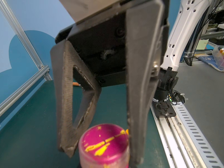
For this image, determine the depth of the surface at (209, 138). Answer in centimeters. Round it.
31 centimeters.

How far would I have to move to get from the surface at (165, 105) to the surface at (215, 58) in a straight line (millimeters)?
509 millimeters.

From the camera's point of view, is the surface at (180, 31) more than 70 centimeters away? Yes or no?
No.

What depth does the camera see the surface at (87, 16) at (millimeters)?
81 millimeters.

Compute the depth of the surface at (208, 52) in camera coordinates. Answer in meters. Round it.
0.70 meters.

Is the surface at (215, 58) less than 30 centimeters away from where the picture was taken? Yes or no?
No.

